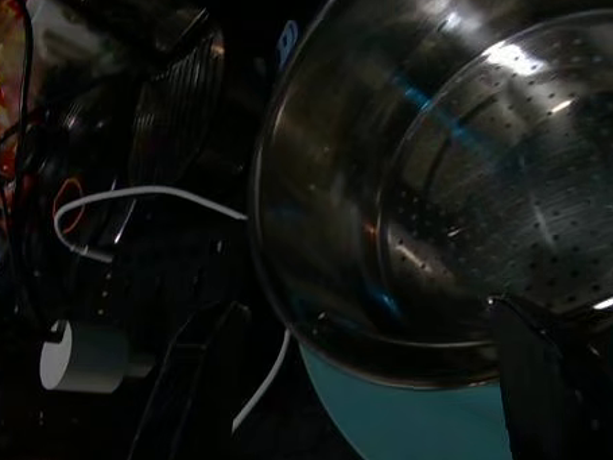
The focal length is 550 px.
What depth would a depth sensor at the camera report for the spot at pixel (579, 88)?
~6.8 in.
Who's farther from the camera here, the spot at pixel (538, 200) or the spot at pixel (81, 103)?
The spot at pixel (81, 103).
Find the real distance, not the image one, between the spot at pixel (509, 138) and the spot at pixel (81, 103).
~16.1 in.
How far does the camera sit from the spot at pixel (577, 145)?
~6.7 in.
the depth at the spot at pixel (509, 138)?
~7.4 in.
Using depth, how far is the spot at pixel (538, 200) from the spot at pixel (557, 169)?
~0.4 in.
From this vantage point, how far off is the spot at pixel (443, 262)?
~7.6 in.
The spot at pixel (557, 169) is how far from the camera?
~6.8 in.
